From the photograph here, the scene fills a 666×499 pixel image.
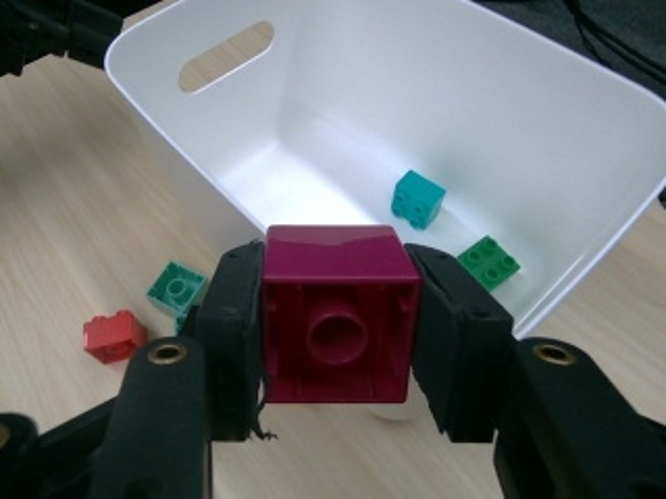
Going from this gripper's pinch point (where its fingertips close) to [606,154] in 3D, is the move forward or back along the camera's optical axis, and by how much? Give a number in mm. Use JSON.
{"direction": "forward", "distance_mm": 138}

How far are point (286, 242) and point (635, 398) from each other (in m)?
0.29

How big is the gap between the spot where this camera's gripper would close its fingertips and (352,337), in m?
0.03

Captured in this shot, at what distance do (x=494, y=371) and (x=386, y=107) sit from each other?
31.1 cm

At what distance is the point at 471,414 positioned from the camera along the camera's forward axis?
7.8 centimetres

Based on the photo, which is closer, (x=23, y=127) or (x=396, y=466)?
(x=396, y=466)

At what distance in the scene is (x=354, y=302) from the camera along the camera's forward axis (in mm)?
90

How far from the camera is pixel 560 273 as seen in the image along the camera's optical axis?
0.980 feet

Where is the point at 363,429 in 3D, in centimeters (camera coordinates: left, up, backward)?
(-1.8, -11.1, -28.1)

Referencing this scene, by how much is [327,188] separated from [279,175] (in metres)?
0.04

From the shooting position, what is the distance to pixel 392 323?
9.2cm

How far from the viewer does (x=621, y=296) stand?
33.3cm

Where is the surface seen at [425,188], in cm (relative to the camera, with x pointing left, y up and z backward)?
(-6.5, 4.4, -33.1)

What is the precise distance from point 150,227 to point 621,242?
14.32 inches

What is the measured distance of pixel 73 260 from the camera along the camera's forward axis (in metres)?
0.34

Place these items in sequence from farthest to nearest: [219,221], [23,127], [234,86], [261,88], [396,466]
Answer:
1. [23,127]
2. [261,88]
3. [234,86]
4. [396,466]
5. [219,221]

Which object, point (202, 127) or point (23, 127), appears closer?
point (202, 127)

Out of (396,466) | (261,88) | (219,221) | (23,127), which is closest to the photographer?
(219,221)

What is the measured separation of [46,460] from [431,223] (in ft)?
1.06

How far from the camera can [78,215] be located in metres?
0.36

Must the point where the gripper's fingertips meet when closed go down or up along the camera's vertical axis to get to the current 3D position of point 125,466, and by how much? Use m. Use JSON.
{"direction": "down", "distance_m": 0.017}

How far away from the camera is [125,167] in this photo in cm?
38.7

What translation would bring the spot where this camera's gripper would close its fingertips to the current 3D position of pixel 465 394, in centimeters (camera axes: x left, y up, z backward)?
(-2.3, -1.8, 3.6)

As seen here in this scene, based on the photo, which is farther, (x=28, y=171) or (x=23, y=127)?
(x=23, y=127)

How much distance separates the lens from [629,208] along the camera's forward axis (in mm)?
217

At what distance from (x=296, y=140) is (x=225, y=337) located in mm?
343

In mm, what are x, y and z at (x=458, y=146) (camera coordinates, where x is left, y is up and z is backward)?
(-88, 73, -329)
